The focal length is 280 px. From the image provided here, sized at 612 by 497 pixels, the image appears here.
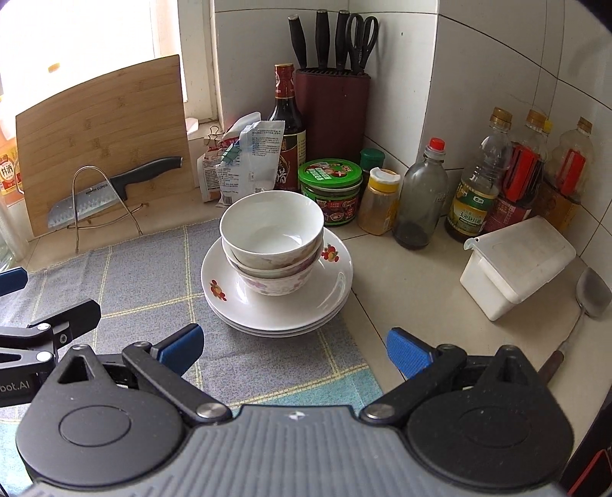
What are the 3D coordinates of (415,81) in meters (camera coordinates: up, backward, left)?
(0.253, -0.315, -0.168)

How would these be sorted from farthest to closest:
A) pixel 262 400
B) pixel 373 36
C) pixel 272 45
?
1. pixel 272 45
2. pixel 373 36
3. pixel 262 400

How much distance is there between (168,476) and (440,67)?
1.416ft

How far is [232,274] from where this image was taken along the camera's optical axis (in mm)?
354

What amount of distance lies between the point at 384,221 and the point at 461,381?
373 millimetres

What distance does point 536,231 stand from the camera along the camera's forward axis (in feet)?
1.121

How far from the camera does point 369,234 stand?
1.460 ft

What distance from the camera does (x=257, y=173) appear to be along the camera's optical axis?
45.2 cm

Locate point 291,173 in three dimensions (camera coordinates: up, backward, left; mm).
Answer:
(151, -473, 7)

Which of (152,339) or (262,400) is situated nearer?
(262,400)

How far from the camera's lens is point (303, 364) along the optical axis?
0.956ft

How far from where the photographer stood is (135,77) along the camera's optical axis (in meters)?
0.346

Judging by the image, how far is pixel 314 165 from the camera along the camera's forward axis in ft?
1.485

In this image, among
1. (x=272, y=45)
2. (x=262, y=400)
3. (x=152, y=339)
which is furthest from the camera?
(x=272, y=45)

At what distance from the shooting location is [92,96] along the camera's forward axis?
33.1 centimetres

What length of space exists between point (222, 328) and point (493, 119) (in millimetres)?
468

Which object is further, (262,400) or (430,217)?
(430,217)

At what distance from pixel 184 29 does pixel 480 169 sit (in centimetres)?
60.1

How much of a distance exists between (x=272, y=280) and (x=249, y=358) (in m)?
0.091

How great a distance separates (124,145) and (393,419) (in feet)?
1.663

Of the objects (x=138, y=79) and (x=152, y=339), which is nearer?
(x=152, y=339)

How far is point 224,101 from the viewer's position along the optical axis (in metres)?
0.457

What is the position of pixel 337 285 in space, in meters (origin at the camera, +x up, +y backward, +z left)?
(-0.027, -0.330, -0.049)
